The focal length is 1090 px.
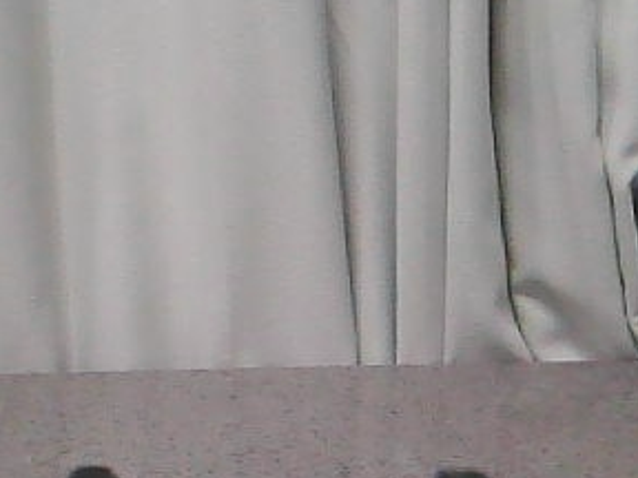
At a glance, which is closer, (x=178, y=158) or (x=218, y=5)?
(x=218, y=5)

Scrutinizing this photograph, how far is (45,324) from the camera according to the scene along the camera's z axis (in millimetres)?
725

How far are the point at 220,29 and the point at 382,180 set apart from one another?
0.144 meters

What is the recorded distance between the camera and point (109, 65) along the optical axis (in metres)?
0.707

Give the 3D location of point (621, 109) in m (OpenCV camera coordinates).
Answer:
(0.185, -0.079, 0.678)

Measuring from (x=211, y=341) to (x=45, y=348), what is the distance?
0.112 m

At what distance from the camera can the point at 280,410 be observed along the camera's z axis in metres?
0.661

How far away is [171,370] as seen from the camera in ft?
2.382

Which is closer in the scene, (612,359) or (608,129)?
(608,129)

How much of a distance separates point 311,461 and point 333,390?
3.90 inches

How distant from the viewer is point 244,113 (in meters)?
0.683

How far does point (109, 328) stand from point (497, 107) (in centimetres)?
29.5

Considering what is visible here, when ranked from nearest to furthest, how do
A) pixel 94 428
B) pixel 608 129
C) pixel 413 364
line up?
pixel 94 428
pixel 608 129
pixel 413 364

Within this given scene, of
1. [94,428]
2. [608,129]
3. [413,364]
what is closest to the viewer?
[94,428]

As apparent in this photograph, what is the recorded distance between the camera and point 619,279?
71.9 cm

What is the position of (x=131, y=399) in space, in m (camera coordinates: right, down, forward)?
(-0.117, 0.101, 0.680)

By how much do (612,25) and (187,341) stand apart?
13.34 inches

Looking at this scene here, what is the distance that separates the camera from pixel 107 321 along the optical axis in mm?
731

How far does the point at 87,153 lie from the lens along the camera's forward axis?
2.350ft

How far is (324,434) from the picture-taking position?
2.055 feet

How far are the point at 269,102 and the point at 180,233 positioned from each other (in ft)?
0.355

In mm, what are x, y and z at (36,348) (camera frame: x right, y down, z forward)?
(-189, 73, 726)
